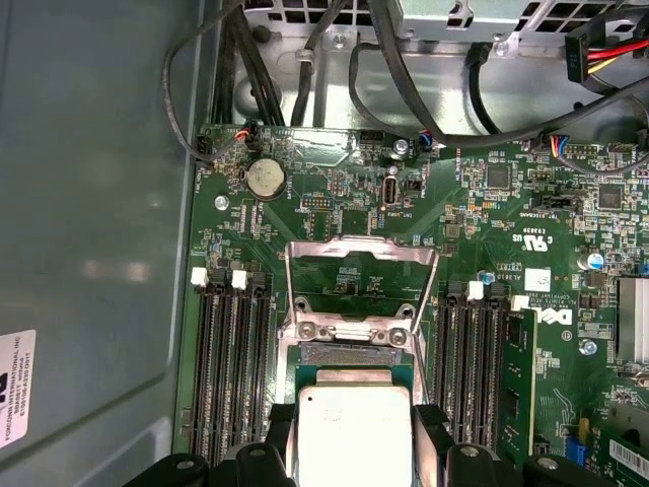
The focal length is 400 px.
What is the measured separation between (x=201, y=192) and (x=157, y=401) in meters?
0.109

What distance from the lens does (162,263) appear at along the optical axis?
0.194 meters

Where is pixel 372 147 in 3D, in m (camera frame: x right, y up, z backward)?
(0.026, 0.055, -0.216)

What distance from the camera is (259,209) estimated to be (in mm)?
217

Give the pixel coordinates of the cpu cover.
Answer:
(362,240)

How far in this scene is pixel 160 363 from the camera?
19.7cm

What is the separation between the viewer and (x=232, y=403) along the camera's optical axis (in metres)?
0.208

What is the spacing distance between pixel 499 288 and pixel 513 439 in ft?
0.230

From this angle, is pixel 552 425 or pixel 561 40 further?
pixel 561 40

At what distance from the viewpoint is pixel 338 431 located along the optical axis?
0.478 ft

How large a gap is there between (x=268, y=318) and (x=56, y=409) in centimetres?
10.2

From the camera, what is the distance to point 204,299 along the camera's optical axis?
8.26 inches

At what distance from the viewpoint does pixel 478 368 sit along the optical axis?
0.664 ft

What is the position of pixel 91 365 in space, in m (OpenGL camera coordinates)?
(-0.083, -0.042, -0.142)

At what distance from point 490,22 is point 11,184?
15.3 centimetres

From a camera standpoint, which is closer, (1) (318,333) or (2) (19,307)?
(2) (19,307)

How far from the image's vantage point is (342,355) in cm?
20.5

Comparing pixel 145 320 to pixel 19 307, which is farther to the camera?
pixel 145 320
